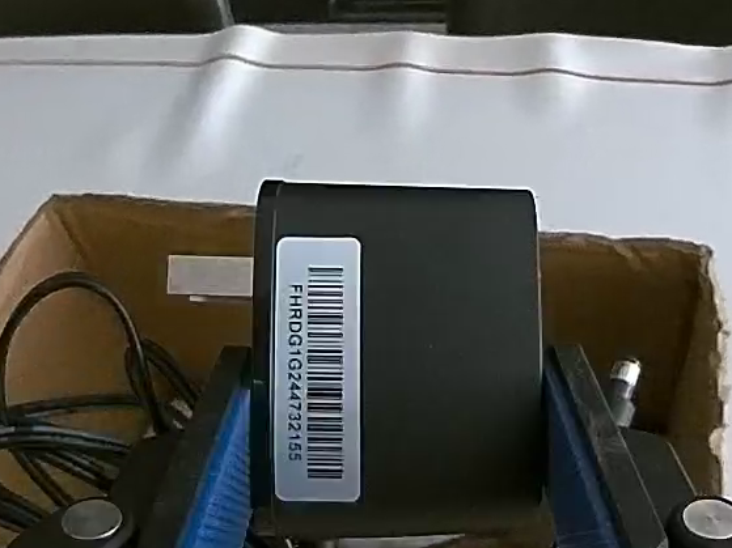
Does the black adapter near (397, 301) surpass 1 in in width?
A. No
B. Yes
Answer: B
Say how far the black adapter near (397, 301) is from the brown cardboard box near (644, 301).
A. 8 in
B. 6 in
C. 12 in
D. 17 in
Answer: B
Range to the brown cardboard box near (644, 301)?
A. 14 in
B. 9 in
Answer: B
